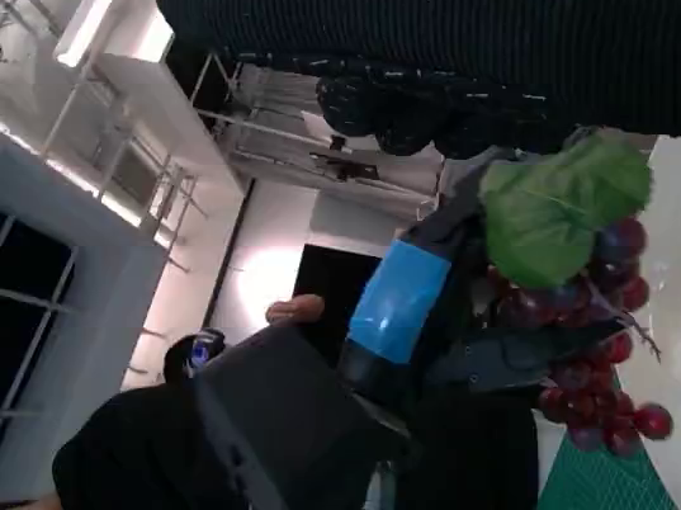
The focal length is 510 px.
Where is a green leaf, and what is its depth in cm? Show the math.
Location: (548, 206)
Opposite edges: (487, 234), (650, 189)
Size in pixels = √((650 - 487)² + (234 - 189)²) = 169 px
Physical size ≈ 5.1 cm
Distance from the camera = focal length × physical size / size in pixels = 510 × 5.1 / 169 = 15.4 cm
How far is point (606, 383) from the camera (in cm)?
20.3
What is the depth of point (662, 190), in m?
0.430
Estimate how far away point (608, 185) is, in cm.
15.2
